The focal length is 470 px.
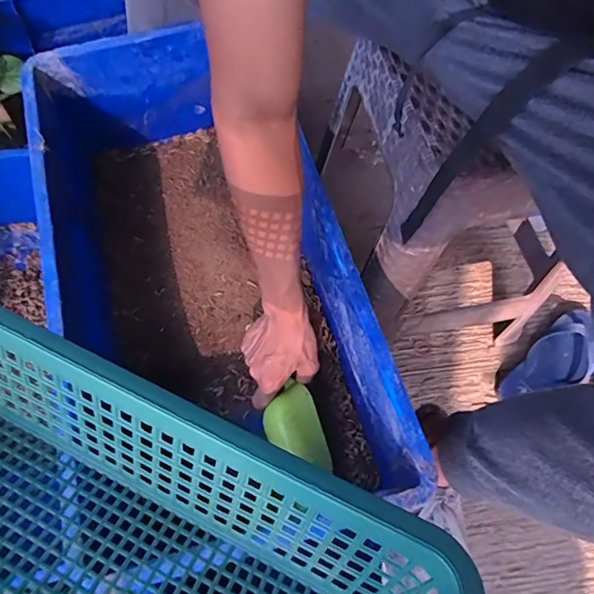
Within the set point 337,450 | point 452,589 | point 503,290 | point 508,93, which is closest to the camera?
point 452,589

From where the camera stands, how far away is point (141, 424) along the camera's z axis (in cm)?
20.9

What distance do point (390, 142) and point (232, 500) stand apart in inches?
17.34

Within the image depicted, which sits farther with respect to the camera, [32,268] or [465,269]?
[465,269]

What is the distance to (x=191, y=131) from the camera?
81.3 centimetres

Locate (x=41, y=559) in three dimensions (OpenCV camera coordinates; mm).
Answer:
(-121, 125, 215)

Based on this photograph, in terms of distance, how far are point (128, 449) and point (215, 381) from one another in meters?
0.410

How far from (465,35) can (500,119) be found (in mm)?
79

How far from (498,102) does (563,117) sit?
57 mm

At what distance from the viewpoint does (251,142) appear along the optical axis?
39.8 cm

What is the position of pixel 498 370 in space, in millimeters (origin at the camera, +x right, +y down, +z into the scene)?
(366, 135, 869)

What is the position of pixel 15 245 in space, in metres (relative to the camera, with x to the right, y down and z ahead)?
(-0.556, -0.100, 0.911)

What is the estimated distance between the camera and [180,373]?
63.7cm

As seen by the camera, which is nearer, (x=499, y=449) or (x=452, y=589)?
(x=452, y=589)

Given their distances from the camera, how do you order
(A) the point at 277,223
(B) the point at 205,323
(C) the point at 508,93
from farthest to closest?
(B) the point at 205,323 → (A) the point at 277,223 → (C) the point at 508,93

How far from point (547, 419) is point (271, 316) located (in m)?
0.310

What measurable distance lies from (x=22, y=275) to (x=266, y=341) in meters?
0.582

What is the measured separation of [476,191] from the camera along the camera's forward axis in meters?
0.486

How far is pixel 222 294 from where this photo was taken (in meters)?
0.664

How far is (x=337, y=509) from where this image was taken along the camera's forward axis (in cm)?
18.8

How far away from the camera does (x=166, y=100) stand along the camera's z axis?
74.7cm

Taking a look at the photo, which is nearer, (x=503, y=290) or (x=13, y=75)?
(x=13, y=75)

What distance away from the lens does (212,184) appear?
760 millimetres
